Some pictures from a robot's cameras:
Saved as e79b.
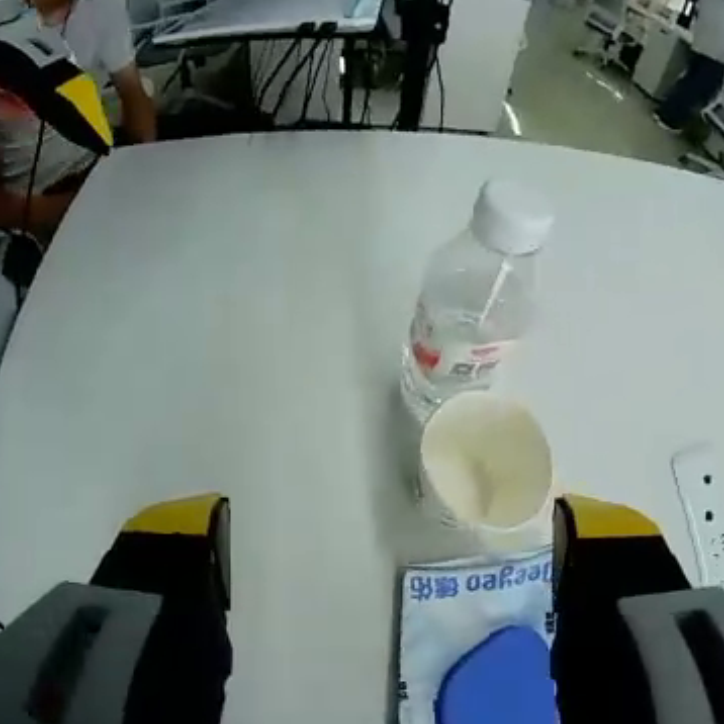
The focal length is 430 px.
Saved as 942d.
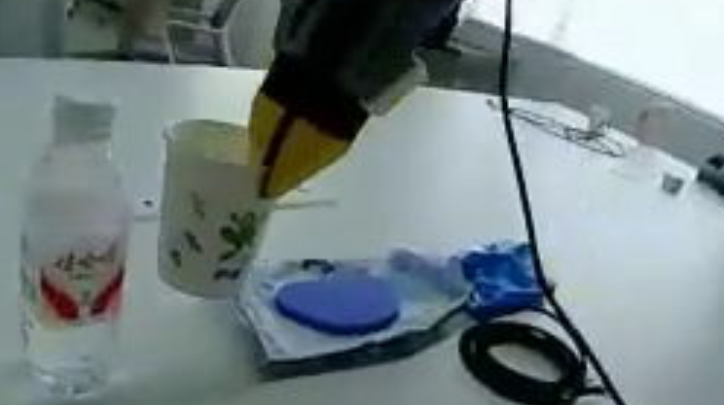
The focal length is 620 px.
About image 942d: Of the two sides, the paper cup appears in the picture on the left.
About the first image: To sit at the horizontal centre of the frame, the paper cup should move left.
